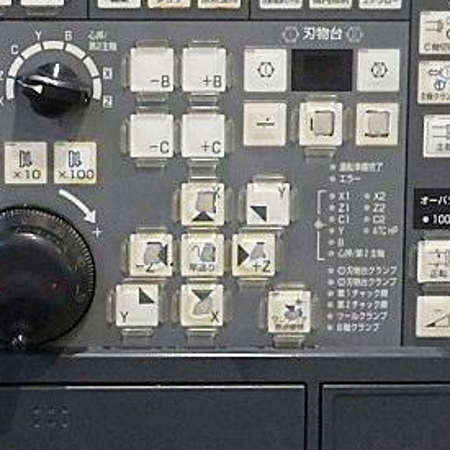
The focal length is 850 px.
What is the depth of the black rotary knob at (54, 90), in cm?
36.7
